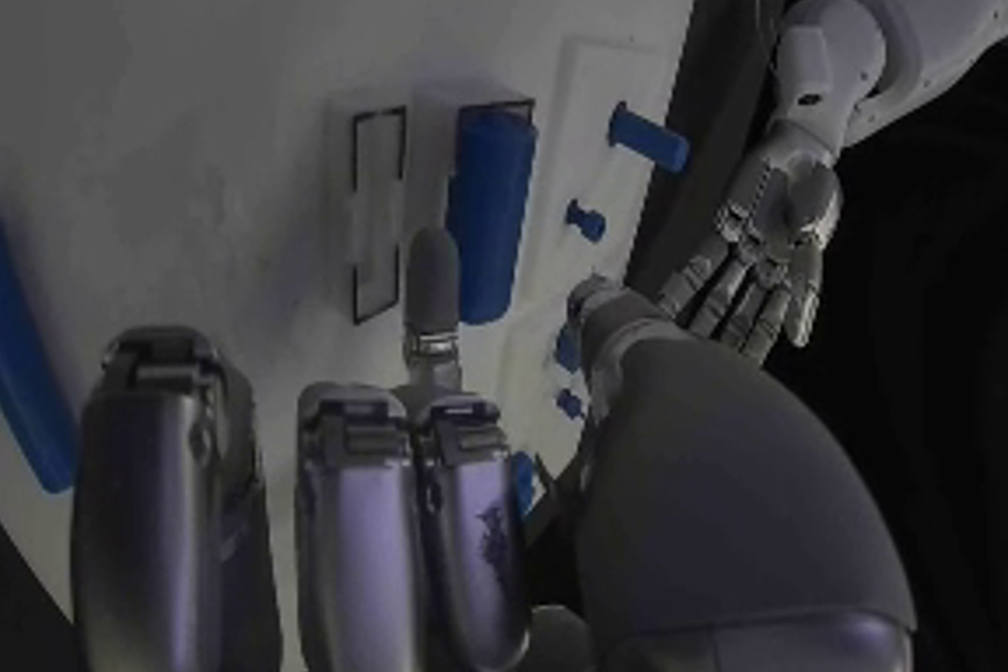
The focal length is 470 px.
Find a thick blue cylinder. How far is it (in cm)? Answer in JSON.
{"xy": [495, 148], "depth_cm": 15.6}
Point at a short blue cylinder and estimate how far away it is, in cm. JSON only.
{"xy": [631, 131], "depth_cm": 25.4}
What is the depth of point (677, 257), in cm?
54.5
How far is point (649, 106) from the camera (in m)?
0.311
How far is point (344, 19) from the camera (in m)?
0.119
